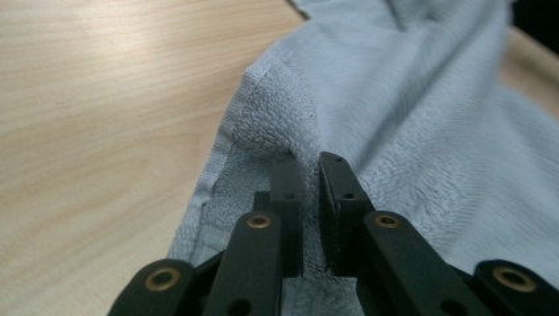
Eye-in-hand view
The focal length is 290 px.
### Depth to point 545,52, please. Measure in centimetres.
42.8 cm or so.

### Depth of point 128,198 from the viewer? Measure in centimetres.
Approximately 12.9 cm.

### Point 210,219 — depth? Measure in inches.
Roughly 4.6 in from the viewpoint.

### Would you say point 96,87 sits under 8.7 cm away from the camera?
No.

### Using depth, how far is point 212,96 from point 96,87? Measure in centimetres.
6.3 cm

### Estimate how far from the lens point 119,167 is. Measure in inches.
Close to 5.3 in.

